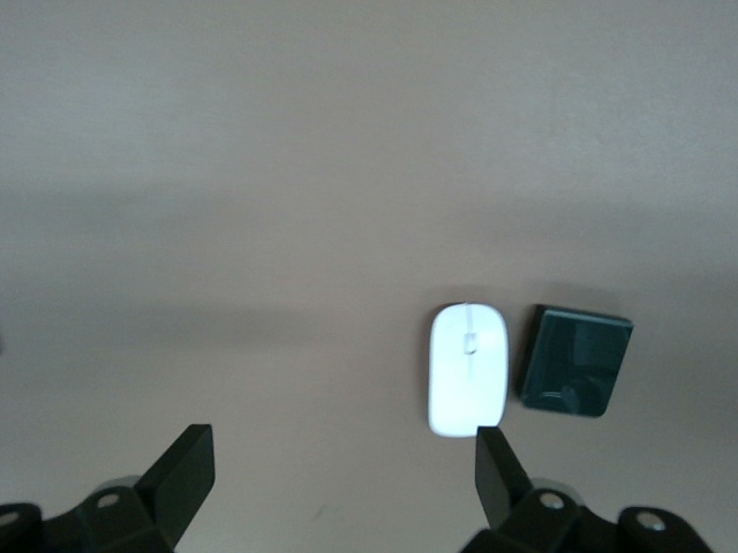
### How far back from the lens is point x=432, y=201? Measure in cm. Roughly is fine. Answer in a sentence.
It's 33 cm away.

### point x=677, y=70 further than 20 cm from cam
yes

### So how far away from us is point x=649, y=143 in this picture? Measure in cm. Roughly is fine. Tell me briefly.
Somewhere near 32 cm.

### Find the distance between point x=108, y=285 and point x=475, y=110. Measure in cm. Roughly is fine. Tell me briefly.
Estimated: 30 cm.

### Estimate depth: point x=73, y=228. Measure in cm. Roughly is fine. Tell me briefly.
Roughly 33 cm.

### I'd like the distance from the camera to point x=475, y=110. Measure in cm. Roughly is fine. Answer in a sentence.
I'd estimate 31 cm.

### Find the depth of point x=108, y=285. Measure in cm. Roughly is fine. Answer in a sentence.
The camera is 34 cm from point x=108, y=285.

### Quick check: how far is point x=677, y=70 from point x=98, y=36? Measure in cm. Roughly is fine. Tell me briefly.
About 39 cm, straight-line.

